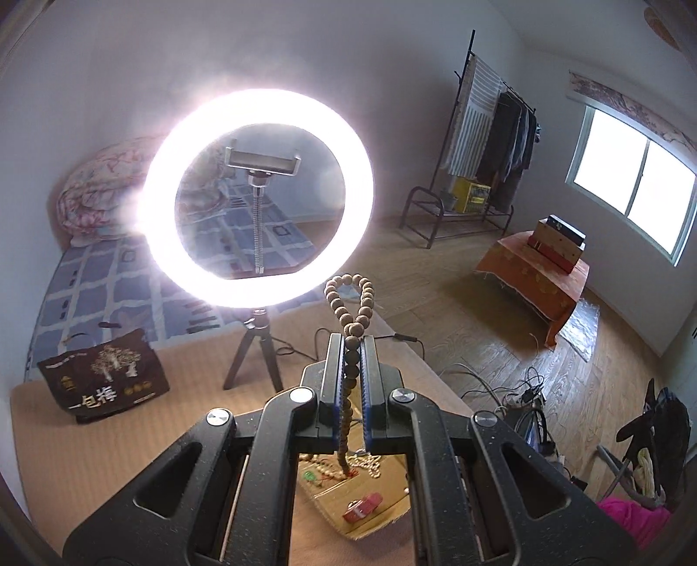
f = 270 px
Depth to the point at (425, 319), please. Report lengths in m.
Roughly 1.21 meters.
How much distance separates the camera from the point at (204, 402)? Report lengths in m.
Roughly 0.39 meters.
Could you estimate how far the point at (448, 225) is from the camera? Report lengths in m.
Roughly 2.35 meters.
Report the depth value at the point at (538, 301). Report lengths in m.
Roughly 1.32 meters.
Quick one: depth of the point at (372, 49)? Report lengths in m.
Roughly 1.26 meters.
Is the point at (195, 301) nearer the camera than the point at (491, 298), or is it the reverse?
The point at (195, 301).
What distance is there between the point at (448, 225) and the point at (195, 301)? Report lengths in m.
Roughly 2.25 meters.
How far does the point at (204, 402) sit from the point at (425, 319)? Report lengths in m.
Roughly 1.03 meters.
